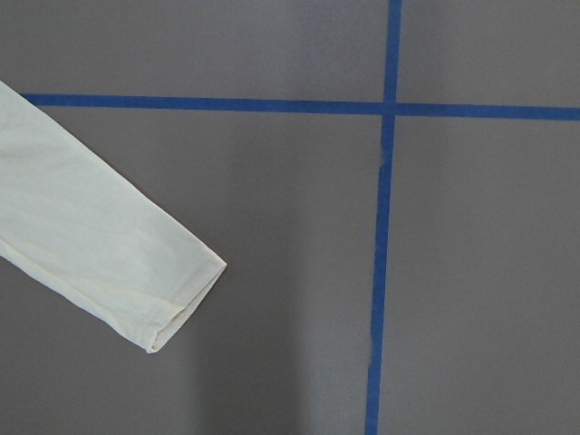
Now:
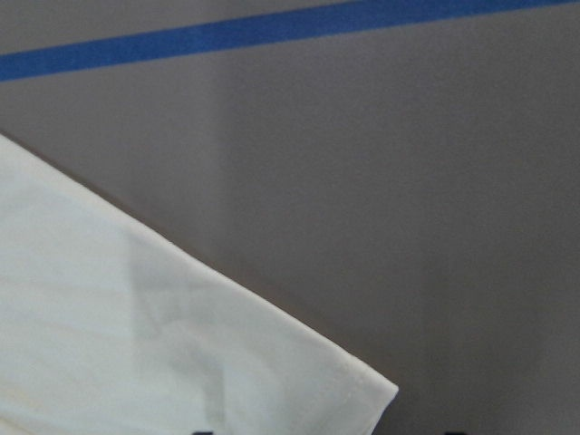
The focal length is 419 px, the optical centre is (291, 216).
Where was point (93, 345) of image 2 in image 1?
[92, 233]
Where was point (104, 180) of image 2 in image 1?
[111, 157]
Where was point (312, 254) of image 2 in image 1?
[199, 201]
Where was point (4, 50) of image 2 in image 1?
[75, 92]
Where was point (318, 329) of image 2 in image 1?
[197, 236]
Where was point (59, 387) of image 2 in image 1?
[71, 251]
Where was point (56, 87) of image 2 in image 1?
[96, 112]
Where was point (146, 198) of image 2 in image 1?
[129, 168]
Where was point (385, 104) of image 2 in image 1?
[237, 141]
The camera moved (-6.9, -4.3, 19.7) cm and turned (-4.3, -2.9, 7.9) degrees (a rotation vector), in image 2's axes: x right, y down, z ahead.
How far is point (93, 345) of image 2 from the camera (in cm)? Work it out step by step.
In image 1: (92, 233)
Lens distortion: small
Corrected for the turn = (92, 233) rotated by (4.3, 2.9, -7.9) degrees = (120, 227)
Shift in y = 227 - 345 = -118 px
Pixels from centre = 227 - 216 = 11 px
Depth = (focal length * move down - pixels from centre * move ahead) / shift = (419 * (-4.3) - 11 * 19.7) / (-118) = (-1801.7 - 216.7) / (-118) = -2018.4 / (-118) = 17.1 cm
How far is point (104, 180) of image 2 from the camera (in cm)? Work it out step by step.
In image 1: (111, 157)
Lens distortion: small
Corrected for the turn = (111, 157) rotated by (4.3, 2.9, -7.9) degrees = (125, 150)
Shift in y = 150 - 180 = -30 px
Pixels from centre = 150 - 216 = -66 px
Depth = (focal length * move down - pixels from centre * move ahead) / shift = (419 * (-4.3) - (-66) * 19.7) / (-30) = (-1801.7 - (-1300.2)) / (-30) = -501.5 / (-30) = 16.7 cm
